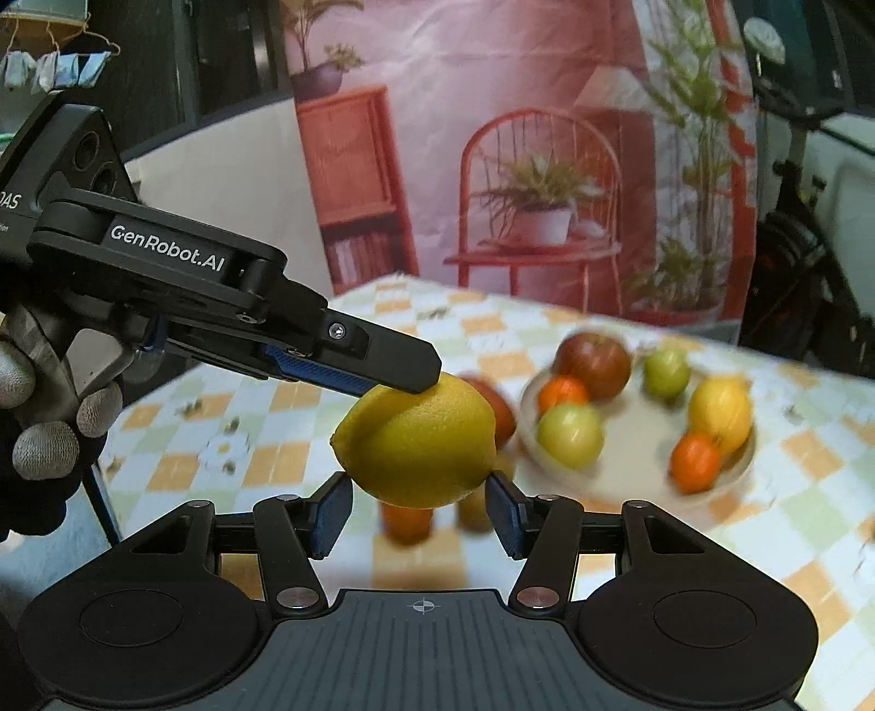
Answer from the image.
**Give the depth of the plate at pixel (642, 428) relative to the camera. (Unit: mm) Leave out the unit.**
289

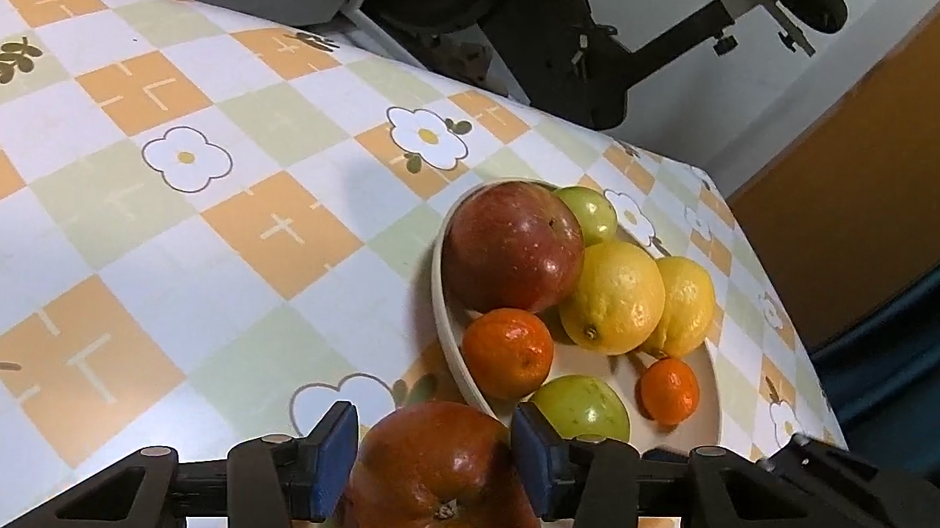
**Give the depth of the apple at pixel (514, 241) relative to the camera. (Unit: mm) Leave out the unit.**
225

